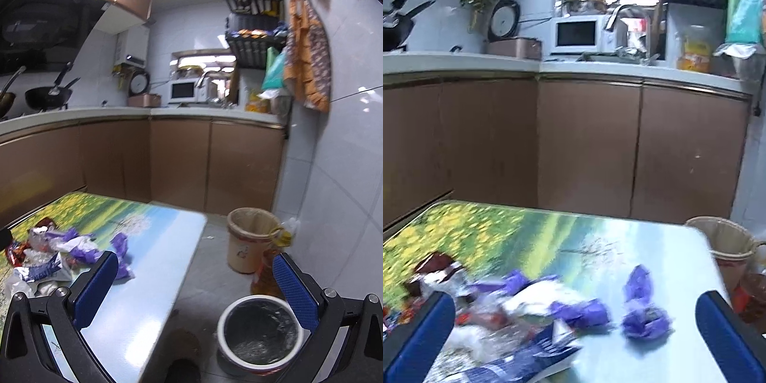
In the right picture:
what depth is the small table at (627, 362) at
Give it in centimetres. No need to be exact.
27 cm
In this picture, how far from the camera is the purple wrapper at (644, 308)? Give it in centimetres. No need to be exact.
30 cm
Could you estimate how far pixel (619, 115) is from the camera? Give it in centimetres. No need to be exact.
117 cm
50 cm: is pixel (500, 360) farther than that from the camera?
nope
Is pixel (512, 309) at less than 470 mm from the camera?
yep
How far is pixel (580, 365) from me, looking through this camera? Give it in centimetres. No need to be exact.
26 cm
